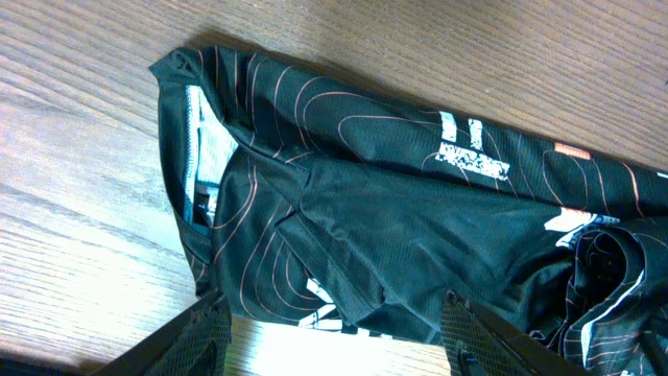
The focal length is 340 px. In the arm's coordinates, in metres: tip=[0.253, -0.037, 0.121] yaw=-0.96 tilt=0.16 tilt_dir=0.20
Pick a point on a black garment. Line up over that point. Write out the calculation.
Black garment: at (418, 210)
Spot straight below the gripper: (323, 190)
Offset right in the image ≈ 0.059 m
Offset up in the image ≈ -0.015 m
Image right, in the arm's axes = (cos(yaw), sin(yaw)) = (cos(-0.96), sin(-0.96)) = (0.574, -0.819)
Image up, in the arm's axes = (-sin(yaw), cos(yaw)) = (0.819, 0.574)
Move = offset right * image right + offset up * image up = 0.059 * (0.574, -0.819) + (-0.015) * (0.819, 0.574) = (0.022, -0.057) m
Target = tip + move = (0.253, -0.037) + (0.022, -0.057) = (0.275, -0.094) m
Length of the move = sqrt(0.022^2 + (-0.057)^2) = 0.061 m
Already lined up (within 0.02 m)? 0.061 >= 0.02, so no
